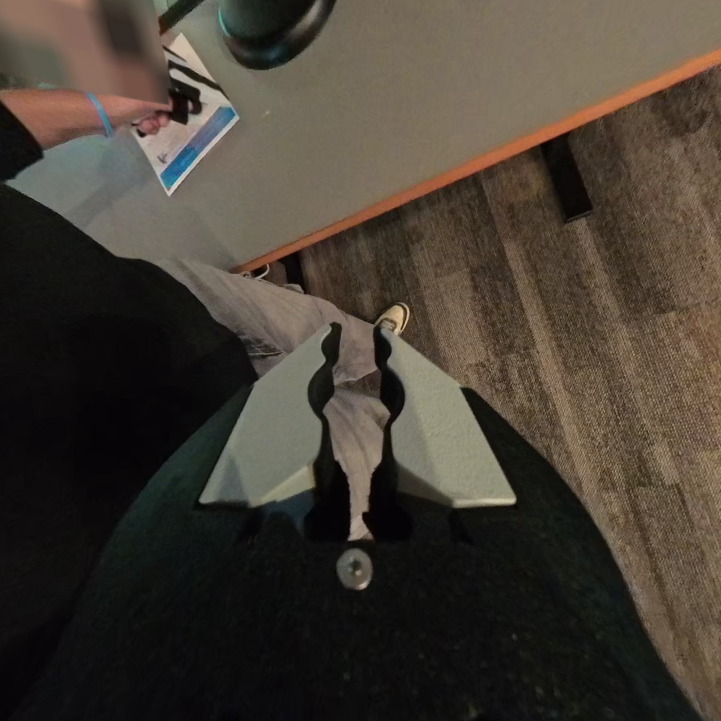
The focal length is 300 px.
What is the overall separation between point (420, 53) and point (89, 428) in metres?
0.654

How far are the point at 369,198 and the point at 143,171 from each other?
0.546 m

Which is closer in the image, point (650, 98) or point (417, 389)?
point (417, 389)

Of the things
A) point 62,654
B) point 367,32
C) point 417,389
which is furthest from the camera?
point 367,32

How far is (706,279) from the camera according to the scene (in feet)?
2.938

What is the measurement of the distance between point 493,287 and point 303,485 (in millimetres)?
1158

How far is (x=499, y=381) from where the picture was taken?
1.067 meters

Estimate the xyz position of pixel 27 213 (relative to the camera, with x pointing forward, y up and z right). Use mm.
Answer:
(203, 99, -223)

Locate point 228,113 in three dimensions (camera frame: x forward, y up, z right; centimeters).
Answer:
(59.6, 48.6, -26.1)

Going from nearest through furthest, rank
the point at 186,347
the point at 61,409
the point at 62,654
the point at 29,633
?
the point at 62,654 → the point at 29,633 → the point at 61,409 → the point at 186,347

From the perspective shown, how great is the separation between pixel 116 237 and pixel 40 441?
754 millimetres

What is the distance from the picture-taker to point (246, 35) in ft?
1.812

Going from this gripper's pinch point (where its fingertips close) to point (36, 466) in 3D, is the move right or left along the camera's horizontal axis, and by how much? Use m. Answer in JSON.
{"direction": "left", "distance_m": 0.151}

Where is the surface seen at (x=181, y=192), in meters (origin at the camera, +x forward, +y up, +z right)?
(0.631, 0.351, -0.373)

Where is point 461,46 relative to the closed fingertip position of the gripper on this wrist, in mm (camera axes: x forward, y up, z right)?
(305, 459, 154)

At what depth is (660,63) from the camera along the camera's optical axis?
1.247 ft

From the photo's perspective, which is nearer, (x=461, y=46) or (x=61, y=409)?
(x=61, y=409)

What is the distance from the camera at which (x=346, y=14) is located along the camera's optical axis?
0.521m

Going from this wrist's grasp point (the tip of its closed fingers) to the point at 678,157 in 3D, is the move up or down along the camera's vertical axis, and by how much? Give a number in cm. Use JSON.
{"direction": "up", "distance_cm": 60.3}

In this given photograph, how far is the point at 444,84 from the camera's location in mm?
464

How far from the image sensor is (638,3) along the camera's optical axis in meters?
0.389

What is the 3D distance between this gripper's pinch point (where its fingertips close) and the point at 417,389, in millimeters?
65

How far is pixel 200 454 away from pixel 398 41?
68.9 centimetres

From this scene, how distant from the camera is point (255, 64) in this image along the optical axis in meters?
0.572

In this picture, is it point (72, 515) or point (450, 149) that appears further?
point (450, 149)

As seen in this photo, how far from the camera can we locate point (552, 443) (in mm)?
1011

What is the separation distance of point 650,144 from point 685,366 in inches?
27.48
